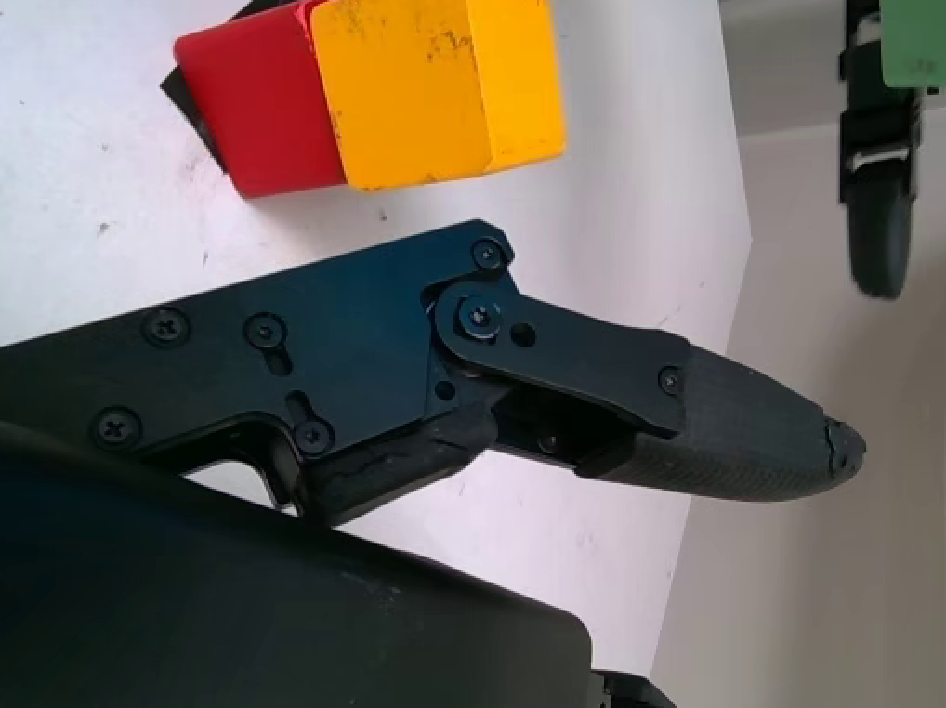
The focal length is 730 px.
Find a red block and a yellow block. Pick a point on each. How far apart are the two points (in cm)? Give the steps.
Red block: pixel (249, 69), depth: about 20.5 cm
Yellow block: pixel (441, 78), depth: about 18.1 cm
Gap across the image: about 5.9 cm
Depth gap = 20.5 - 18.1 = 2.4 cm
Total distance = sqrt(gap across the image^2 + depth gap^2) = sqrt(5.9^2 + 2.4^2) = 6.4 cm
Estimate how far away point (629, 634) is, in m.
0.663
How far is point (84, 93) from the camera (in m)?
0.191
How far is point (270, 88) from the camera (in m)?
0.206
